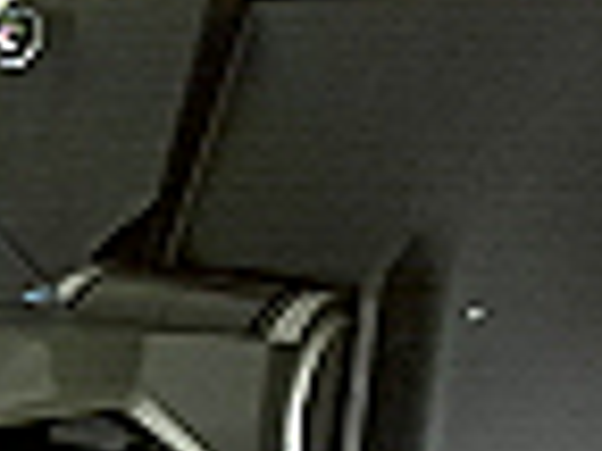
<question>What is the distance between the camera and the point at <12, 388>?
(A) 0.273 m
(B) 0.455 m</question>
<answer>A</answer>
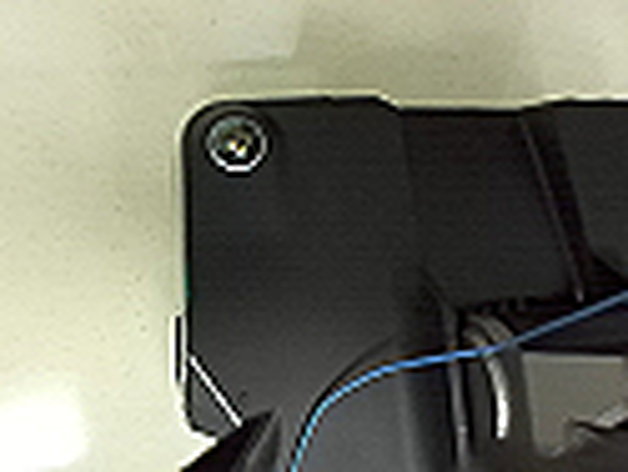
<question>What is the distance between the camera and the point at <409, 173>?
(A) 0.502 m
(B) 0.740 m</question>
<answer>A</answer>
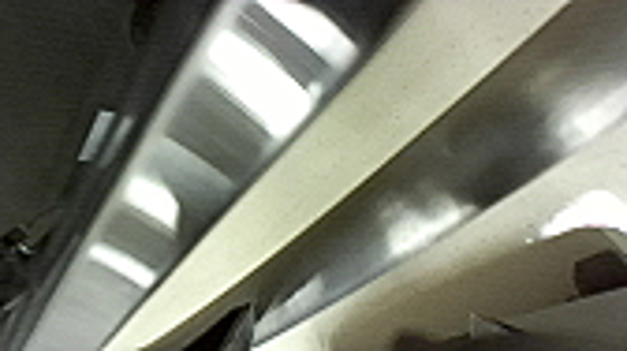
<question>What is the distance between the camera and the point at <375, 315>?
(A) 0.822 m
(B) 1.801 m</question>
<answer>A</answer>
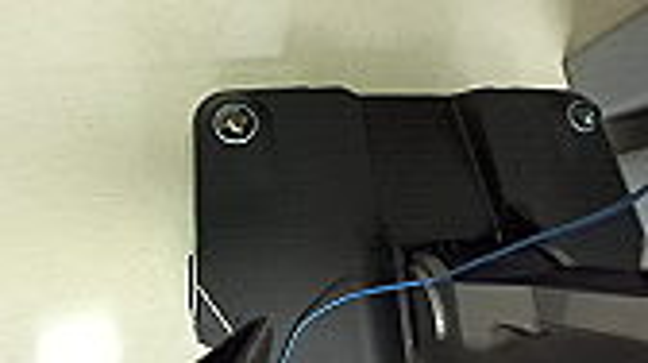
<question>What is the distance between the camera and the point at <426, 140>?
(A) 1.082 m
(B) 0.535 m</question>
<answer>B</answer>
